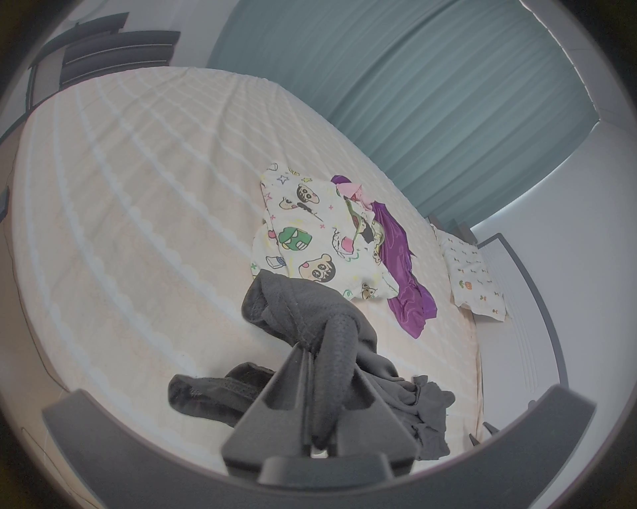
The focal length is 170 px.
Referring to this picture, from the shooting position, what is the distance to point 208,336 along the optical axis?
15.7 centimetres

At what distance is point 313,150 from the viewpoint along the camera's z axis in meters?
0.541

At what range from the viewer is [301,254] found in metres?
0.234

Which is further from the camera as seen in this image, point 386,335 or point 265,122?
point 265,122

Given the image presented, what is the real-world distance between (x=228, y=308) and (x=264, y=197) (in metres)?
0.196

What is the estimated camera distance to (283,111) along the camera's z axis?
611mm

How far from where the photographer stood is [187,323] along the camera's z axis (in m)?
0.149

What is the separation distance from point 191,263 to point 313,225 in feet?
0.593

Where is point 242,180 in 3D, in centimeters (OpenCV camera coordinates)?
(-14.0, -13.9, 28.9)

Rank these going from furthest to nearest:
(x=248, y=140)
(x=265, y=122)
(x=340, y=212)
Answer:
(x=265, y=122) → (x=248, y=140) → (x=340, y=212)

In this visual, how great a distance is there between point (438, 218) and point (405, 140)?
0.800 m

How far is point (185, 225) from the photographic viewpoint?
19.6 cm

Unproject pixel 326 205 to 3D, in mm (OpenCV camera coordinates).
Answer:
(17, -89, 307)

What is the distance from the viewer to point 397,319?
0.363 m

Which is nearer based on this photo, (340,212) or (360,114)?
(340,212)

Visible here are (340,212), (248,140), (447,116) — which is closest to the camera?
(340,212)

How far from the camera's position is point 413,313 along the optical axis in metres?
0.365

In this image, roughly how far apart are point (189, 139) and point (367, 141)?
1.385 m

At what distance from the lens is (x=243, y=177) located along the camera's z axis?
29.3 centimetres

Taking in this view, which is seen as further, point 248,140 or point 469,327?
point 469,327

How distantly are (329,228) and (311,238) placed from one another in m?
0.040

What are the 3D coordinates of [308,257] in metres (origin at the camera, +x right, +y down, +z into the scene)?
(-0.013, 0.004, 0.231)

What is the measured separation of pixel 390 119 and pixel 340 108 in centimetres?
41.5
